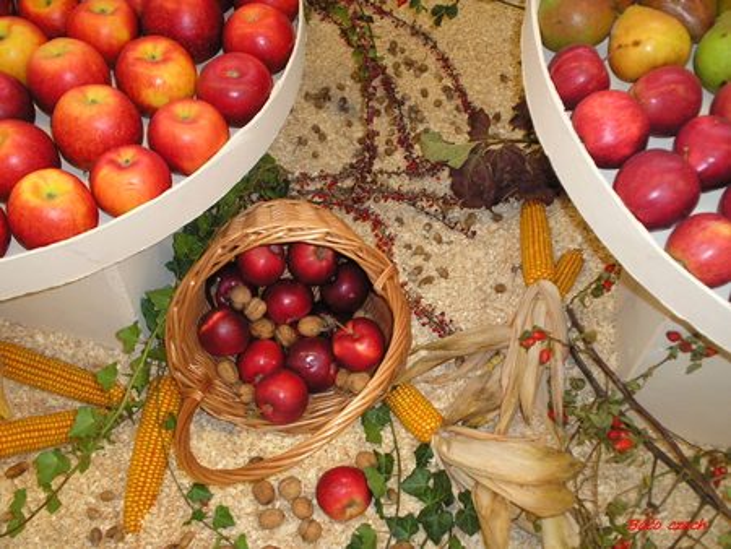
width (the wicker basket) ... 0.28 m.
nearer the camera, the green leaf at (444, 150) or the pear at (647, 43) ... The pear.
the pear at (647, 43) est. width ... 0.07 m.
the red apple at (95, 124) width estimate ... 0.08 m.
